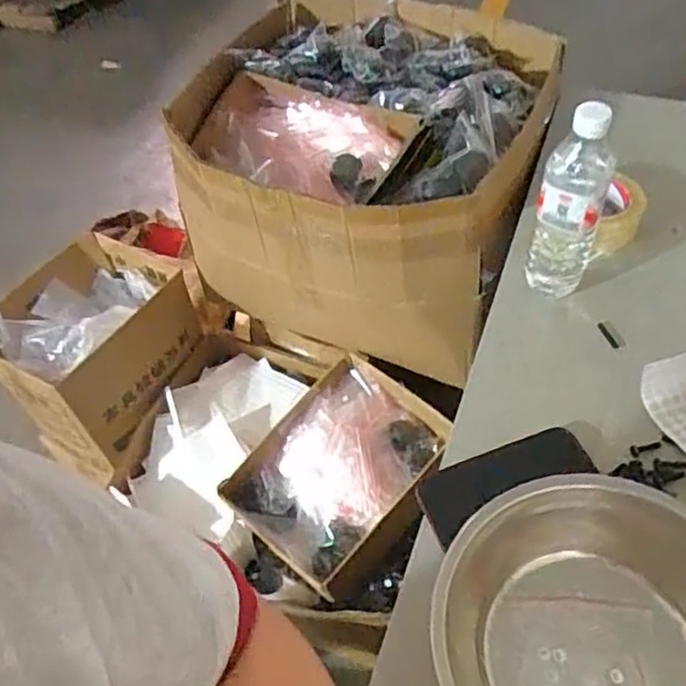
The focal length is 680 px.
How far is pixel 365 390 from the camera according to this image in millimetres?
1146

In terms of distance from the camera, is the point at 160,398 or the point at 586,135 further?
the point at 160,398

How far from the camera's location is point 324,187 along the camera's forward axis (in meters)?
1.006

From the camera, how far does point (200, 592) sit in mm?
327

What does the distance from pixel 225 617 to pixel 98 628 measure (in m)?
0.106

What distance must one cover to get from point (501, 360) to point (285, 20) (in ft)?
2.716

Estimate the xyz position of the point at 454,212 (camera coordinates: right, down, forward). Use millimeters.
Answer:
(136, -159, 827)

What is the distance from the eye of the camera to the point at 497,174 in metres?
0.836

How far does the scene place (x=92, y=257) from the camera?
131.4cm

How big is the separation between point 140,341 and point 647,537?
2.865ft

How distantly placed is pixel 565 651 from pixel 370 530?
19.01 inches

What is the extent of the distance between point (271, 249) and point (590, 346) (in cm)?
48.1

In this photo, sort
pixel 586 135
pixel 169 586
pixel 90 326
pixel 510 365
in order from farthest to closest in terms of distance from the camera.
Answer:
pixel 90 326 → pixel 510 365 → pixel 586 135 → pixel 169 586

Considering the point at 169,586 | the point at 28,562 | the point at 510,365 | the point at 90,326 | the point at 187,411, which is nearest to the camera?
the point at 28,562

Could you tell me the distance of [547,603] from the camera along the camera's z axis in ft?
1.893

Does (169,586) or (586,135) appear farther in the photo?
(586,135)

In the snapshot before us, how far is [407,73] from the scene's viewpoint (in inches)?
42.15

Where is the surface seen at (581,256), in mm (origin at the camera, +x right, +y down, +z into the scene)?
(264, -96, 753)

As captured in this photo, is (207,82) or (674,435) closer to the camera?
(674,435)

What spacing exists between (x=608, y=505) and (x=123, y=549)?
0.414 metres

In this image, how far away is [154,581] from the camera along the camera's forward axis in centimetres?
30.0

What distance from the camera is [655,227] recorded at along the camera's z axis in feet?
2.742

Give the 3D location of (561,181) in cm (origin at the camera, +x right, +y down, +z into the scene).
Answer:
(21.8, -16.2, 67.9)
